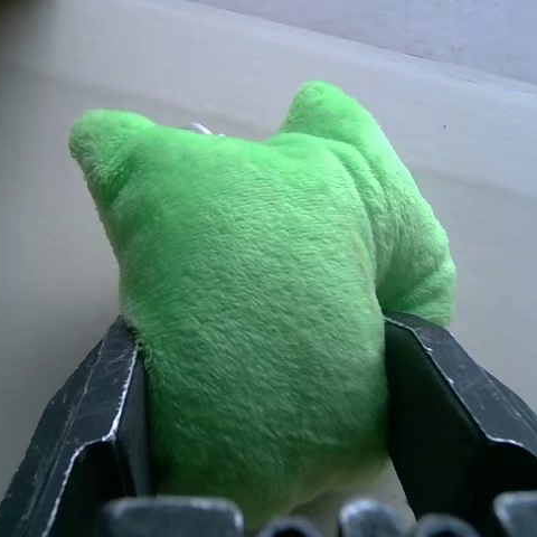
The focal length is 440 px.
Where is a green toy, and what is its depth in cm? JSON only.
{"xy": [263, 291], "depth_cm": 7.0}
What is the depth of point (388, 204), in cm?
8.6
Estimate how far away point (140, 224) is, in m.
0.079
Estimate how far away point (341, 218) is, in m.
0.077
